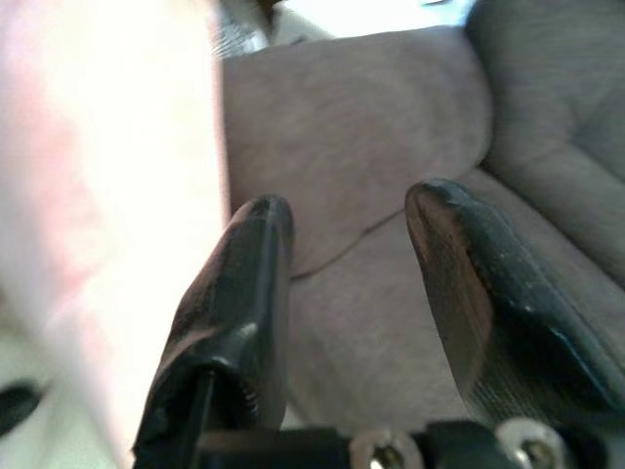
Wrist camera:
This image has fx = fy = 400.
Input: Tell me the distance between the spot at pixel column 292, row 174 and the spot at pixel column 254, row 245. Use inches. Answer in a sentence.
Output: The distance of the spot at pixel column 292, row 174 from the spot at pixel column 254, row 245 is about 14.0 in.
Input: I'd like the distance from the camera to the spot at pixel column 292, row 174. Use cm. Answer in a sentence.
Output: The depth of the spot at pixel column 292, row 174 is 42.0 cm.
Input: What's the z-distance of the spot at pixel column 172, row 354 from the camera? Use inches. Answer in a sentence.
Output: Measured from the camera, the spot at pixel column 172, row 354 is 2.4 in away.
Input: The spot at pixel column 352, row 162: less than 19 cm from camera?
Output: Nope
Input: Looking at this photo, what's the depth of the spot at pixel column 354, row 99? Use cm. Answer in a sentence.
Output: From where the picture was taken, the spot at pixel column 354, row 99 is about 49.6 cm away.
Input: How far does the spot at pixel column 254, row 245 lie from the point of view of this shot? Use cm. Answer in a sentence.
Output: Seen from the camera, the spot at pixel column 254, row 245 lies at a depth of 6.9 cm.
